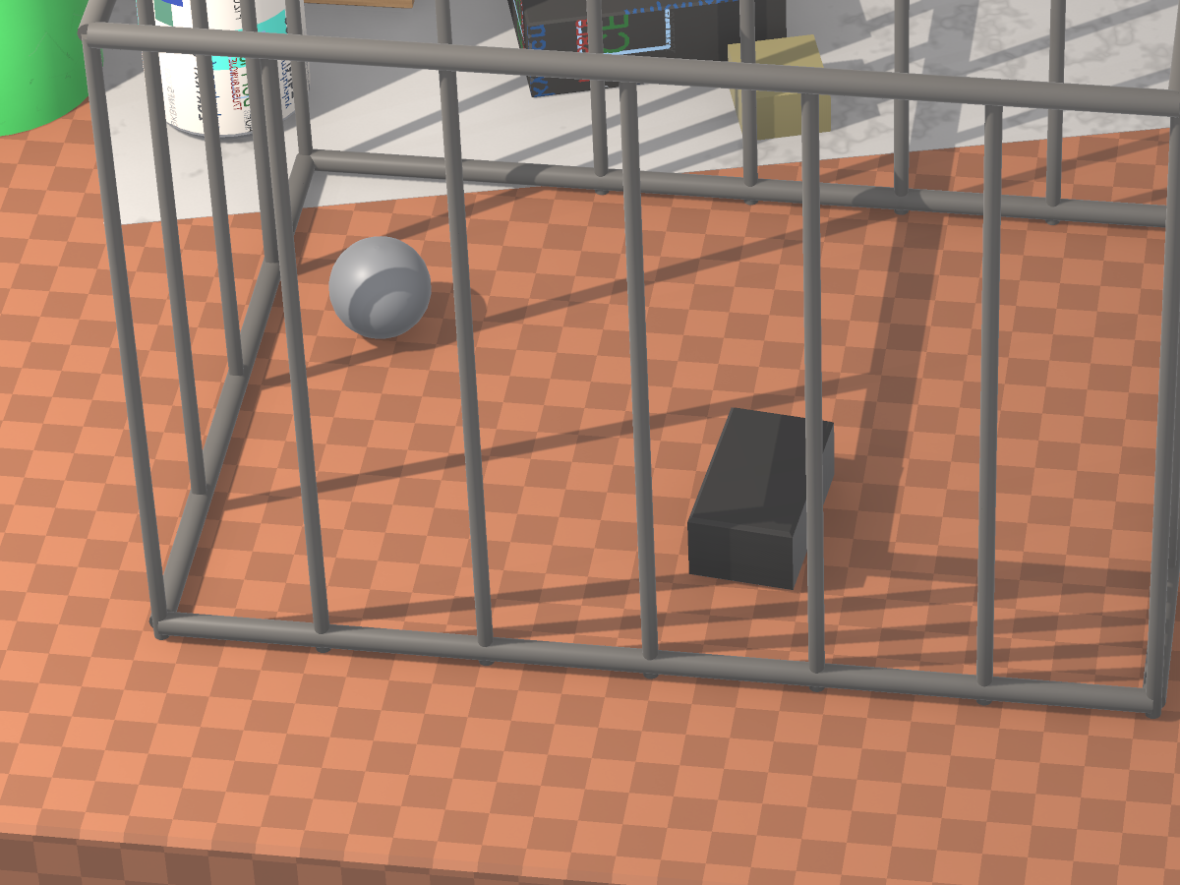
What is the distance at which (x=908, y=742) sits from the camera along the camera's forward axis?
1.499m

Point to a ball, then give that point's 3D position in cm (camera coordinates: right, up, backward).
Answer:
[380,287], at (-6.3, 4.7, -162.0)

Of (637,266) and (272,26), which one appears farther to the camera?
(272,26)

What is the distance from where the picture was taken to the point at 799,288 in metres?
1.653

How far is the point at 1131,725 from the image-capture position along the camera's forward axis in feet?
4.925

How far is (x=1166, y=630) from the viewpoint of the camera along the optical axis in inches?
59.79

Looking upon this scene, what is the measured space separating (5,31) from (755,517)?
0.321 metres

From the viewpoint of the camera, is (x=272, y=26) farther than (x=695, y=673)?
Yes

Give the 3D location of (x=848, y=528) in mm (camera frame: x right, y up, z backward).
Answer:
(75, -25, -1568)

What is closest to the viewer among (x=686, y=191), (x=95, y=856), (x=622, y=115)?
(x=622, y=115)

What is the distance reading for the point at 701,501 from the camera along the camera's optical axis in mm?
1545

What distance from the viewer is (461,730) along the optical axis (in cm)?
151.0

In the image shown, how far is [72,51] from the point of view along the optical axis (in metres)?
1.723

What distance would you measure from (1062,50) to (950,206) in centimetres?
7.0

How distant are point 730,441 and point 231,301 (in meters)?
0.157

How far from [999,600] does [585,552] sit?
0.399 feet

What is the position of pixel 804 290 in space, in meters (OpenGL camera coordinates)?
(0.057, 0.040, -1.422)

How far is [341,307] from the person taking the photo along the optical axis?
162.7 cm
